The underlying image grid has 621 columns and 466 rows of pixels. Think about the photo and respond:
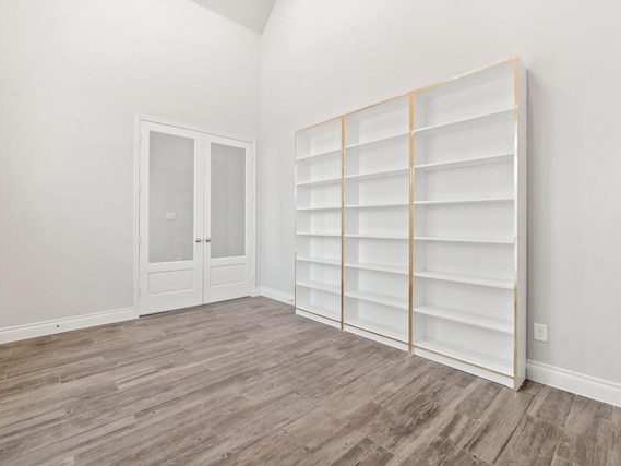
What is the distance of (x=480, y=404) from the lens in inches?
77.8

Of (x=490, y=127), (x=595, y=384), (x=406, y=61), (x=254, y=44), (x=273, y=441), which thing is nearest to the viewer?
(x=273, y=441)

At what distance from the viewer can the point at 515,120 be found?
2.15 meters

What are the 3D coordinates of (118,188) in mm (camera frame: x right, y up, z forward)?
(-2296, 534, 3674)

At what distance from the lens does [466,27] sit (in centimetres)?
264

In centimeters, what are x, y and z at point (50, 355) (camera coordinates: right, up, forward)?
(-229, -108, 271)

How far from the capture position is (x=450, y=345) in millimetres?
2671

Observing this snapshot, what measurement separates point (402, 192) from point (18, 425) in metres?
3.26

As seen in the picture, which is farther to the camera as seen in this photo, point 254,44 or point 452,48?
point 254,44

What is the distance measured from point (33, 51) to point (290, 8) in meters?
3.19

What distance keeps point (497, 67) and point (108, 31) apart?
4.12 m

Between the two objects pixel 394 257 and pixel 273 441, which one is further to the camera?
pixel 394 257

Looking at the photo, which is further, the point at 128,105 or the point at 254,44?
the point at 254,44

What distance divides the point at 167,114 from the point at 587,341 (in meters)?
4.79

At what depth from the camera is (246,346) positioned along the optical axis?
289 centimetres

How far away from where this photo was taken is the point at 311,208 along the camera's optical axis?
3815 mm

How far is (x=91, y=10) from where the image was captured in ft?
11.4

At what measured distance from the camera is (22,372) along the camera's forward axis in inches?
93.6

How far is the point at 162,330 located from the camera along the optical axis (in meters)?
3.36

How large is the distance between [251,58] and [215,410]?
16.1 ft

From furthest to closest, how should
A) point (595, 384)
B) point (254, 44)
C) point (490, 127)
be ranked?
point (254, 44) > point (490, 127) > point (595, 384)

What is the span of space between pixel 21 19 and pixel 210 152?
2.22 metres

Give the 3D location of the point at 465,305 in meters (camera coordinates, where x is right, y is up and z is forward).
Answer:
(1.31, -0.61, 2.64)
